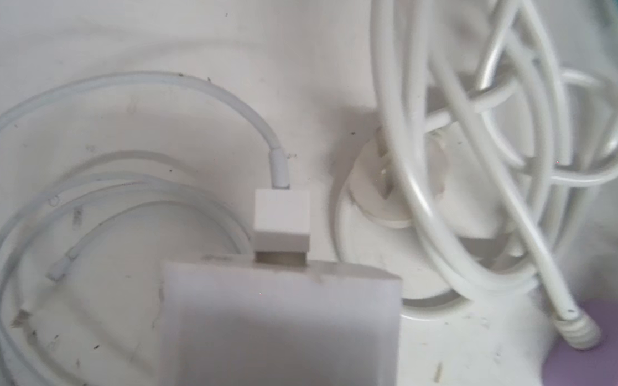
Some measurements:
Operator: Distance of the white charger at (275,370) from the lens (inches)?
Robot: 2.7 inches
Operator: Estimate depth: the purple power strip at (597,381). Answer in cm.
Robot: 15.6 centimetres
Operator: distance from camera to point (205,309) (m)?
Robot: 0.069 metres
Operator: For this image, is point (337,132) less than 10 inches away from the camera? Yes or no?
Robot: yes
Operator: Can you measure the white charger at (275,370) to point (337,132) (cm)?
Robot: 11.6 centimetres
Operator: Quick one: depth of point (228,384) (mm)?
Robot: 69 millimetres
